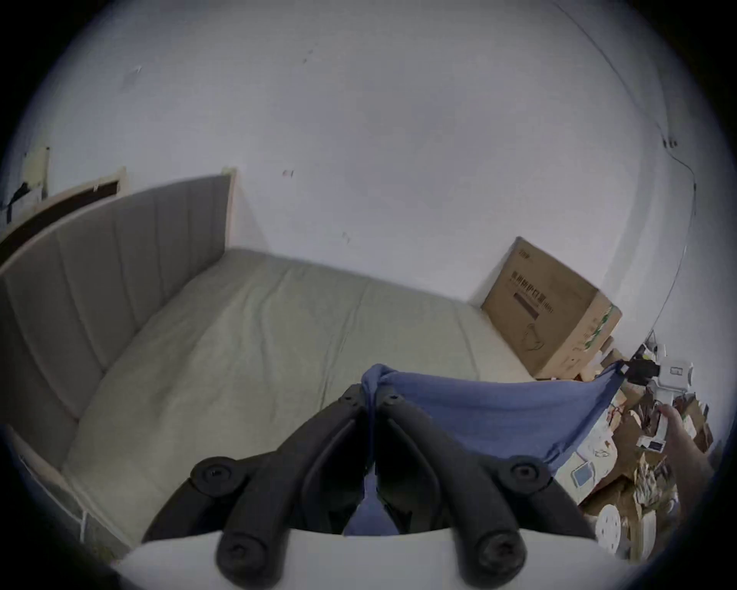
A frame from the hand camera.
[INFO] pixel column 274, row 339 camera distance: 22.4 in
[INFO] pixel column 469, row 231 camera depth: 40.2 in
[INFO] viewer distance to pixel column 211, row 223: 28.0 in
[INFO] farther-by pixel column 491, row 352 vs pixel column 351, row 409: 30.0 in
[INFO] camera depth of pixel column 413, row 161: 32.9 in
[INFO] depth to pixel column 184, row 372: 14.6 in
[INFO] pixel column 184, row 372 ↔ pixel column 469, row 231 distance: 49.8 in
